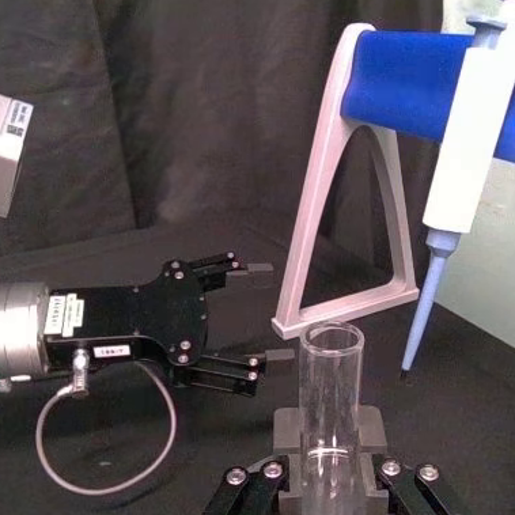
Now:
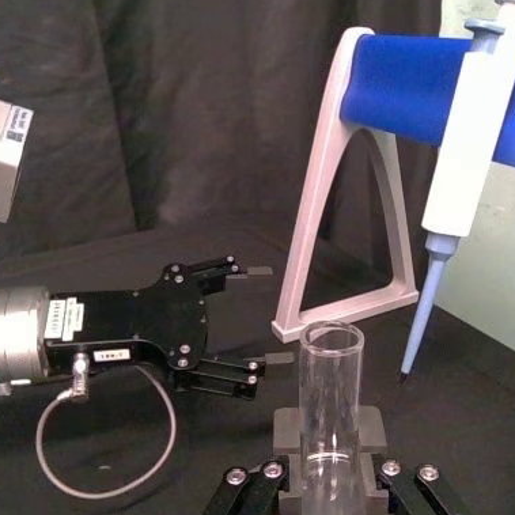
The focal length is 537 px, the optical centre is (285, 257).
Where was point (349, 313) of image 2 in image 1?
[350, 310]
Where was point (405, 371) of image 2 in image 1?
[406, 368]
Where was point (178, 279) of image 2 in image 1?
[178, 275]
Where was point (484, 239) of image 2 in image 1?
[485, 237]
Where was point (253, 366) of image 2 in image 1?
[253, 362]
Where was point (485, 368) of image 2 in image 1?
[486, 366]
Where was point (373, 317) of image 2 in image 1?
[373, 314]
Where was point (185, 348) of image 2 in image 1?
[185, 344]
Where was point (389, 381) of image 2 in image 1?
[389, 378]
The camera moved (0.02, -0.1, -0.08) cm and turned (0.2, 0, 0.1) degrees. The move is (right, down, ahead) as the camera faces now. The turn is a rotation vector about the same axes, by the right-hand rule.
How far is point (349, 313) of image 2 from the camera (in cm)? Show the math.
Match in image 1: (350, 310)
Lens distortion: small
Corrected for the turn = (350, 310) rotated by (-0.2, 0, -0.1) degrees = (350, 312)
Disparity in x = 350 - 349 = 1 px, too small to triangulate
Depth by eye ≈ 54.8 cm
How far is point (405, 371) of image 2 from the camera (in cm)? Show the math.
Match in image 1: (406, 368)
Lens distortion: small
Corrected for the turn = (406, 368) rotated by (-0.2, 0, -0.1) degrees = (406, 370)
Disparity in x = 406 - 405 = 1 px, too small to triangulate
Depth by eye ≈ 36.2 cm
